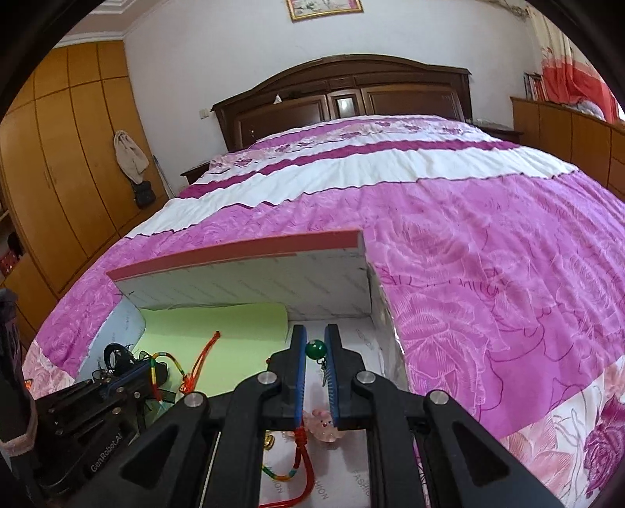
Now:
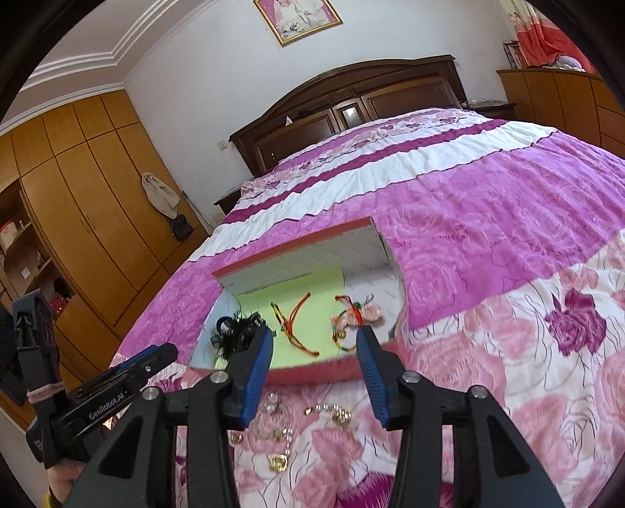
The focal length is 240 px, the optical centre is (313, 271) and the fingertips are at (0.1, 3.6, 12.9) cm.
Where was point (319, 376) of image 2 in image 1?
out of view
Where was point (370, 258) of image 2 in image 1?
[339, 300]
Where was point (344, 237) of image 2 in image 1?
[302, 258]
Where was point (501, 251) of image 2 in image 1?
[556, 332]
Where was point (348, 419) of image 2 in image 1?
out of view
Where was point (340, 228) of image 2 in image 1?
[299, 242]
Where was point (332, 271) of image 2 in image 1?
[273, 308]
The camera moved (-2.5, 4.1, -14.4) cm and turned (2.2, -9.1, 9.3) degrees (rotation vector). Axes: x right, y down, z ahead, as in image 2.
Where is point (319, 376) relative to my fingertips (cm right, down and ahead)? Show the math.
Match in image 1: out of view, so can't triangulate
Estimated depth ≈ 21.0 cm
Right of the camera ≈ 0.6 cm
Down from the camera ≈ 9.8 cm
From the fingertips = (right, down, depth) − fingertips = (0.6, 9.8, 21.0) − (0.1, 3.6, 12.9) = (0.5, 6.2, 8.1) cm
Is that point where the fingertips would close? no
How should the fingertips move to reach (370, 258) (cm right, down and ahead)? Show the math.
Match in image 1: (339, 300)
Lens distortion: small
With the camera's turn undone = (339, 300) rotated by (-2.2, 9.1, -9.3) degrees = (384, 303)
Shift in y = 303 − 258 = 45 px
Pixels from centre = 303 − 271 = 32 px
Depth = (focal length × move down − pixels from centre × move ahead) / shift = (240 × 4.1 − 32 × (-14.4)) / 45 = (984 − (-460.8)) / 45 = 1444.8 / 45 = 32.1 cm
Right of the camera = (x − centre x) × depth / focal length = (370 − 313) × 32.1 / 240 = 7.6 cm
Down from the camera = (y − centre y) × depth / focal length = (258 − 271) × 32.1 / 240 = -1.7 cm
From the fingertips = (right, down, depth) − fingertips = (7.6, -1.7, 32.1) − (0.1, 3.6, 12.9) = (7.5, -5.3, 19.2) cm
Is that point where the fingertips would close? no
